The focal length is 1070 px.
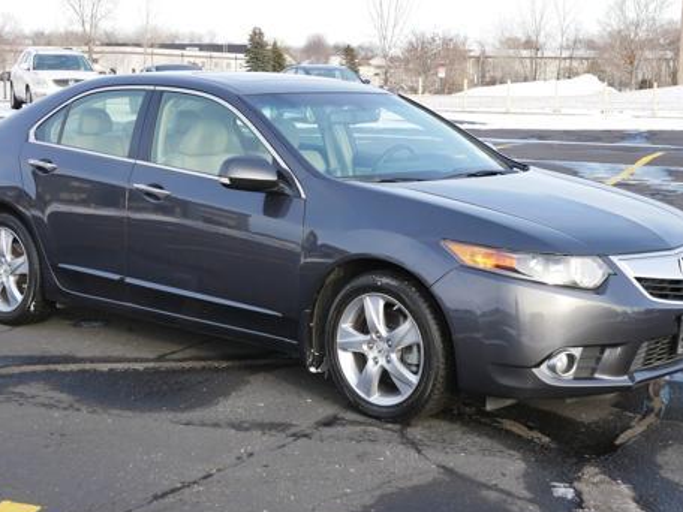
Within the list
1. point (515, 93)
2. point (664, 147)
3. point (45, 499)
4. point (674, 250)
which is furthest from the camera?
point (515, 93)

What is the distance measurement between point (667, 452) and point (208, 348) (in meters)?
2.63

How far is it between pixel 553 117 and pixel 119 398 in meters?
29.8

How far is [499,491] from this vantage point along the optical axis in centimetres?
407

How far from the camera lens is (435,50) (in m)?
66.2

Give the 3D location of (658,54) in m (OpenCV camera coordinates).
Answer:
(23.13, -14.70, 77.43)

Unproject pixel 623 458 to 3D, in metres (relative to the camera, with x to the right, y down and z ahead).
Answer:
(1.16, 0.83, 4.42)

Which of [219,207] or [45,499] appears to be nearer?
[45,499]

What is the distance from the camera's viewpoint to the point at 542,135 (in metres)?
24.1

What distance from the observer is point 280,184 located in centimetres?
507

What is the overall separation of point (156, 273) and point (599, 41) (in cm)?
7695

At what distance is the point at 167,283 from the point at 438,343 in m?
1.66

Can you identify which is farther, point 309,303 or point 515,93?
point 515,93

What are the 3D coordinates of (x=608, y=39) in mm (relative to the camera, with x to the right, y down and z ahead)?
(18959, -15342, 75181)

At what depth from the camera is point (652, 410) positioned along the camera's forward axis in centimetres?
502

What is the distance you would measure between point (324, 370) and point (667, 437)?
158 cm

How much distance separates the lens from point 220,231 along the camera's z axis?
5.25m

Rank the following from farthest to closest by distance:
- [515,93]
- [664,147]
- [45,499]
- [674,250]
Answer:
[515,93]
[664,147]
[674,250]
[45,499]

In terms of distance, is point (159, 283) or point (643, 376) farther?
point (159, 283)

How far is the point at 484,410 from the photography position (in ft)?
16.4

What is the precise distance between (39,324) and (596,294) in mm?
3591

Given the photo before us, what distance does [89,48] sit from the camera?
51.8 m

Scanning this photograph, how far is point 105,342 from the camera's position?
20.2ft
